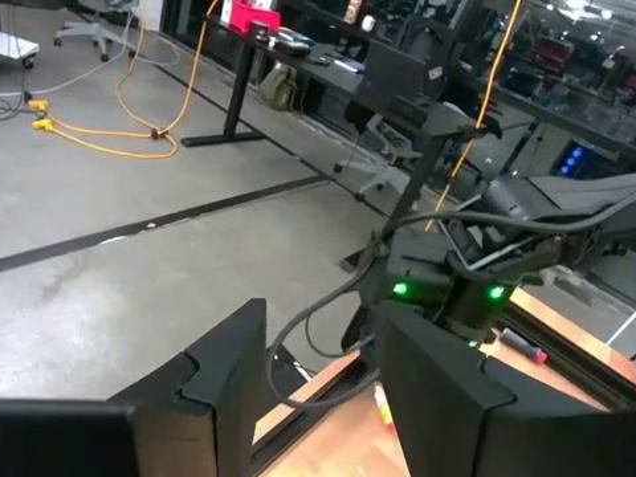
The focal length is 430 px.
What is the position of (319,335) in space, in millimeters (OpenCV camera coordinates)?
(4, 401, 1771)

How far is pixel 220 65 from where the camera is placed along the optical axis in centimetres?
448.7

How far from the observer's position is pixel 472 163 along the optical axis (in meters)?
3.70

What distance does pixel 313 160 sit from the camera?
10.632 ft

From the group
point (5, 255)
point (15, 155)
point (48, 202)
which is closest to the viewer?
point (5, 255)

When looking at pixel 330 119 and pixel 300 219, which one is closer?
pixel 300 219

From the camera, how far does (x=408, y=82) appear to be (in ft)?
6.93

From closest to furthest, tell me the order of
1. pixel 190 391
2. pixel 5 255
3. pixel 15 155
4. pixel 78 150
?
pixel 190 391
pixel 5 255
pixel 15 155
pixel 78 150

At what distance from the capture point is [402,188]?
3.14m

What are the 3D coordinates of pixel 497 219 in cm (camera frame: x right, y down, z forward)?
(14.3, -1.5, 35.7)

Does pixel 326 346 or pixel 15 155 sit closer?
pixel 326 346

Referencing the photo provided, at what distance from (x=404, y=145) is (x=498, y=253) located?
2.65m

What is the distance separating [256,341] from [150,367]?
1.44m

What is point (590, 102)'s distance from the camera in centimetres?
334.8

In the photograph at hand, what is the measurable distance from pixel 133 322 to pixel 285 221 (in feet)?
3.64

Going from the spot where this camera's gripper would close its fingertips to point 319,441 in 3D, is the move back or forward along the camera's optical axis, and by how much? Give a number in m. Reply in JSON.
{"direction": "forward", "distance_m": 0.308}

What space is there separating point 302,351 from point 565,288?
7.018 ft

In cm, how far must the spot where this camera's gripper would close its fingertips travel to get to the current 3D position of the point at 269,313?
169.7

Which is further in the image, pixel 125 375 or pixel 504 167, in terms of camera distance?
pixel 504 167

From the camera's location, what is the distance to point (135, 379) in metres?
1.30

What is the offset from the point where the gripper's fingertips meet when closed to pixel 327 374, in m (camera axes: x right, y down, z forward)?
(0.010, 0.132, 0.373)

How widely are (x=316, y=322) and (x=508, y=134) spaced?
8.653ft

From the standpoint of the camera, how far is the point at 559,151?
353.1 centimetres

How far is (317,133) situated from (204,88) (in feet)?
3.55

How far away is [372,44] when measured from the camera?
214.9 cm

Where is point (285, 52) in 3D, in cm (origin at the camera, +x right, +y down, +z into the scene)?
(-17.5, -98.1, 225.5)

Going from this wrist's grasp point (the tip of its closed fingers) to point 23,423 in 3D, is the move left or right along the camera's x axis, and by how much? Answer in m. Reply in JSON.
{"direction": "left", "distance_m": 0.024}
